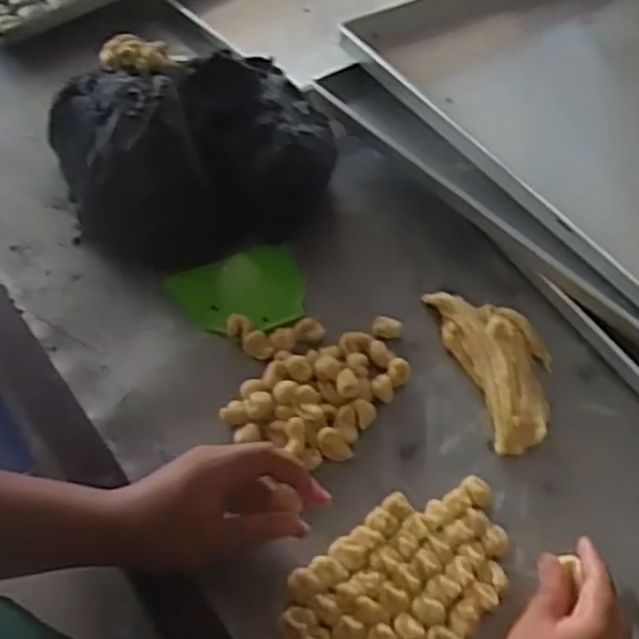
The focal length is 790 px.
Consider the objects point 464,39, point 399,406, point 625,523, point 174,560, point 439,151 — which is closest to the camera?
point 174,560

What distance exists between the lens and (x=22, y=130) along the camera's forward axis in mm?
869

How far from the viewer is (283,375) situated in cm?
66.1

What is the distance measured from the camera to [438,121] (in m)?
0.82

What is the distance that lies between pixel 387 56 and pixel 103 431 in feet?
1.69

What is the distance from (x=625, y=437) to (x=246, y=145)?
42.9 cm

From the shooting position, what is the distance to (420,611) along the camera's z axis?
0.55 meters

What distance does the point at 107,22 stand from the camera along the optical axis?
98.8cm

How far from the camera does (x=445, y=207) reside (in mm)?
780

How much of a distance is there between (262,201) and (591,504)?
39.4 centimetres

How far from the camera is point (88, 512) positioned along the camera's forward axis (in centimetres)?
53.2

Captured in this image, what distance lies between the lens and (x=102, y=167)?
0.74 metres

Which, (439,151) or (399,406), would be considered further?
(439,151)

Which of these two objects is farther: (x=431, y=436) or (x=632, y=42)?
(x=632, y=42)

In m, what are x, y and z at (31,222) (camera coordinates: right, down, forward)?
(-0.292, -0.099, 0.808)

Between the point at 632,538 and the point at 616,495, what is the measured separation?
35mm

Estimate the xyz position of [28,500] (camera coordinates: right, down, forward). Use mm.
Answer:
(-189, 117, 526)

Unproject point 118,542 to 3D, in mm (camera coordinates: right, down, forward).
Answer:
(-134, 148, 538)

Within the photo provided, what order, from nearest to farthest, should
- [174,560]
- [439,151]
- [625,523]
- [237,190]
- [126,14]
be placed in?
[174,560] → [625,523] → [237,190] → [439,151] → [126,14]

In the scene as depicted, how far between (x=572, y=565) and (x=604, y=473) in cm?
11.9

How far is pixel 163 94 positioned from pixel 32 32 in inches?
14.27

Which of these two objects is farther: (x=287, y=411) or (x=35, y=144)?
(x=35, y=144)

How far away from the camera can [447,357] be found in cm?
70.4
